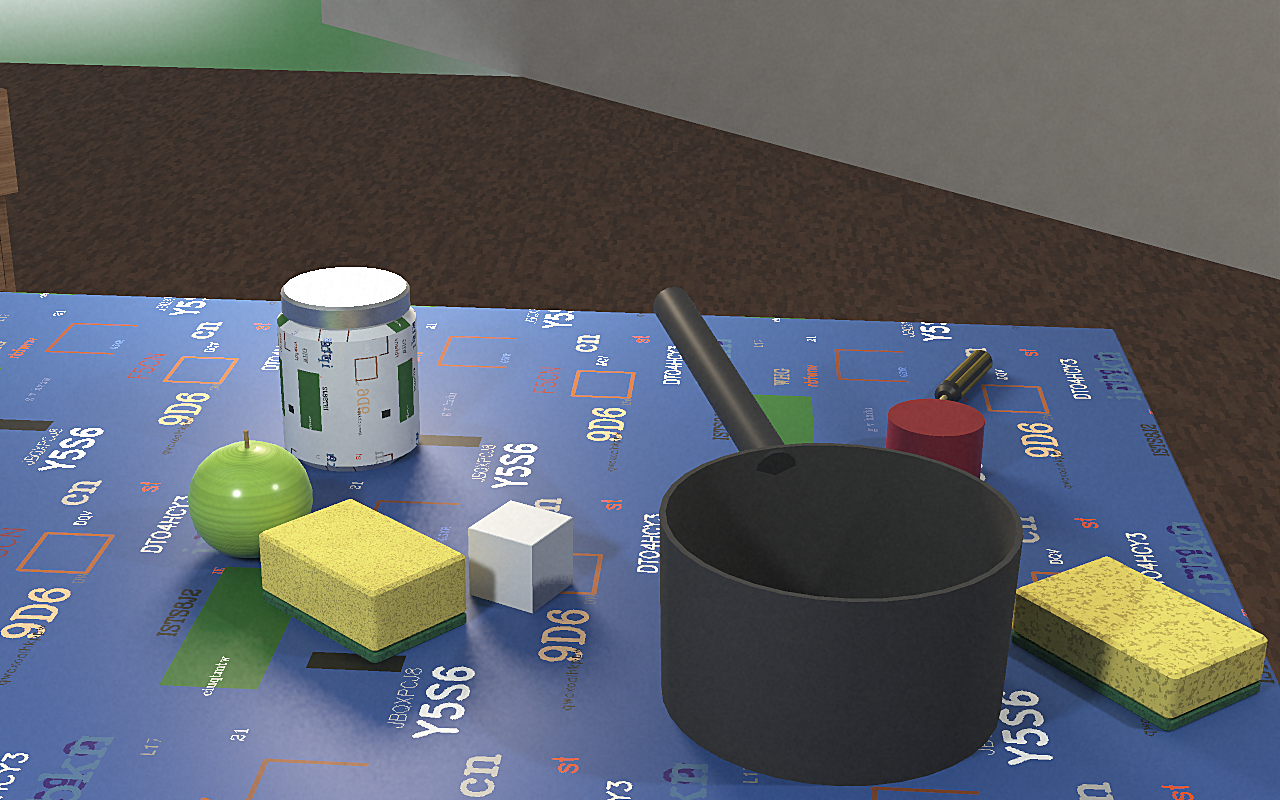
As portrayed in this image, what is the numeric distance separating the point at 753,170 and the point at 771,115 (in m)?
0.270

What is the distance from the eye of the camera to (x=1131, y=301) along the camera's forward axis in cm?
380.8

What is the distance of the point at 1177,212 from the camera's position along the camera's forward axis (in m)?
4.077

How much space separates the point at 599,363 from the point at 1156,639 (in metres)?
0.517

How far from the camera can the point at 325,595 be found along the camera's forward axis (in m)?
0.982

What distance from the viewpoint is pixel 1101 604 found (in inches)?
38.21

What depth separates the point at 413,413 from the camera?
119.1 cm

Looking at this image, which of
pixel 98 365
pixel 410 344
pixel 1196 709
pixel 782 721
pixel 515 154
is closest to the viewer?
pixel 782 721

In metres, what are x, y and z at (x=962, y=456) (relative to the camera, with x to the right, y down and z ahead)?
(0.191, 0.034, 1.155)

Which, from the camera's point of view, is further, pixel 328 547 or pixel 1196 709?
pixel 328 547

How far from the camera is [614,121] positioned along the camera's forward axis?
5061 millimetres

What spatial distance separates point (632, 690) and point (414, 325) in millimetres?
323

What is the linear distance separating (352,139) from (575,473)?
380.6 cm

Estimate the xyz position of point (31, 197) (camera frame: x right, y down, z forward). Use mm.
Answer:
(-1365, -454, 4364)

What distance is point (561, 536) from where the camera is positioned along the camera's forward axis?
1028 millimetres

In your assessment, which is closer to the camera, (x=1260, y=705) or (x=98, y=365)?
(x=1260, y=705)

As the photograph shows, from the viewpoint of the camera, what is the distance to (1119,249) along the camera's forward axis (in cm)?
411.3
